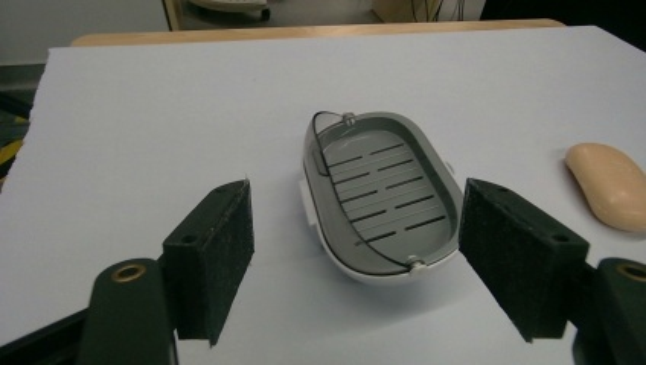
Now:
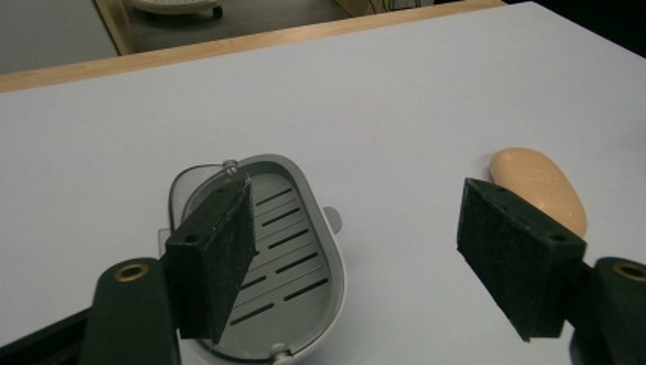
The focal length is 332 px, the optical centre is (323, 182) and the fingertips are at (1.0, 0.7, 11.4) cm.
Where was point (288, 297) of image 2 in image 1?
[409, 227]
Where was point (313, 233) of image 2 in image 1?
[428, 179]
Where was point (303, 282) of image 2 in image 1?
[422, 216]
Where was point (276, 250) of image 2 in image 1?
[393, 190]
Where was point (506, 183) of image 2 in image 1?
[585, 172]
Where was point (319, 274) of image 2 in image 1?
[436, 212]
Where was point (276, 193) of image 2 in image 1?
[389, 146]
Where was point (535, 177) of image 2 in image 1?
[613, 169]
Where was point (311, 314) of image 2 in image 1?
[433, 241]
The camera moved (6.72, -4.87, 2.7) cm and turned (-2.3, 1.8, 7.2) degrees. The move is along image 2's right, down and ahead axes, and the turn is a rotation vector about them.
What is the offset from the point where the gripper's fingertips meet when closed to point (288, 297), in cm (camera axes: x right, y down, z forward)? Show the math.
In image 1: (409, 227)
Lens distortion: small
Corrected for the turn = (409, 227) rotated by (2.3, -1.8, -7.2) degrees = (402, 203)
Shift in x = 402 - 288 = 114 px
Pixels from centre = 402 - 323 = 79 px
Depth = (focal length * move right - pixels from centre * move ahead) / shift = (332 * 6.72 - 79 * 2.7) / 114 = (2231.04 - 213.3) / 114 = 2017.74 / 114 = 17.7 cm
Right of the camera = (x - centre x) * depth / focal length = (288 - 323) * 17.7 / 332 = -1.9 cm
Down from the camera = (y - centre y) * depth / focal length = (297 - 182) * 17.7 / 332 = 6.1 cm
Offset = (right, down, depth) - fingertips = (-1.9, 6.1, 17.7) - (1.0, 0.7, 11.4) = (-2.9, 5.4, 6.3) cm
Is that point where the fingertips would close? no
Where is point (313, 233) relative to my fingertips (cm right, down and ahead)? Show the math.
In image 1: (428, 179)
Lens distortion: small
Corrected for the turn = (428, 179) rotated by (2.3, -1.8, -7.2) degrees = (415, 153)
Shift in x = 415 - 313 = 102 px
Pixels from centre = 415 - 323 = 92 px
Depth = (focal length * move right - pixels from centre * move ahead) / shift = (332 * 6.72 - 92 * 2.7) / 102 = (2231.04 - 248.4) / 102 = 1982.64 / 102 = 19.4 cm
Right of the camera = (x - centre x) * depth / focal length = (313 - 323) * 19.4 / 332 = -0.6 cm
Down from the camera = (y - centre y) * depth / focal length = (233 - 182) * 19.4 / 332 = 3.0 cm
Offset = (right, down, depth) - fingertips = (-0.6, 3.0, 19.4) - (1.0, 0.7, 11.4) = (-1.6, 2.3, 8.0) cm
Is that point where the fingertips would close? no
